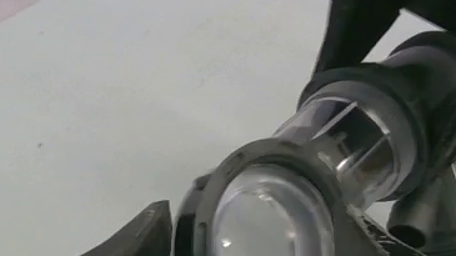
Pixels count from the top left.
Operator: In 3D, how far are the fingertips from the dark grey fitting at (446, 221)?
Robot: My estimate: 13.9 centimetres.
